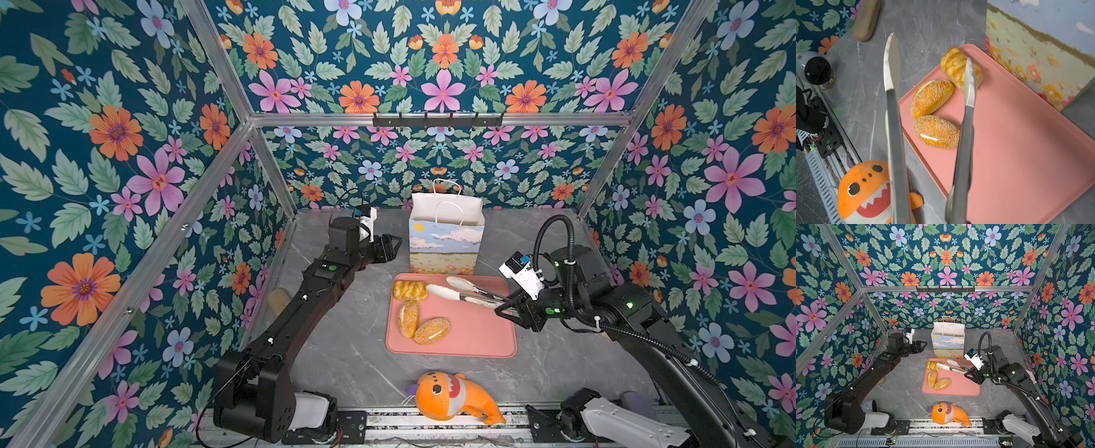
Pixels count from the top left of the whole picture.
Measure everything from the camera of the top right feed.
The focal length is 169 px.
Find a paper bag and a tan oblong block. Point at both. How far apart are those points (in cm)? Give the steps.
Paper bag: pixel (1042, 48), depth ≈ 25.8 cm
Tan oblong block: pixel (866, 16), depth ≈ 54.2 cm
Offset across the image ≈ 43.8 cm
Depth offset = 54.2 − 25.8 = 28.4 cm
Distance = √(offset across the image² + depth offset²) = √(43.8² + 28.4²) = 52.2 cm
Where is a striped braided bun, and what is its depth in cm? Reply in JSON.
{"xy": [954, 64], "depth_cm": 38.6}
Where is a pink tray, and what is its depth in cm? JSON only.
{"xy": [1029, 158], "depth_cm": 32.7}
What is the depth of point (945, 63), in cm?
40.0
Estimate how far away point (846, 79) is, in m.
0.538
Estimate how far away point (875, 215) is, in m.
0.298
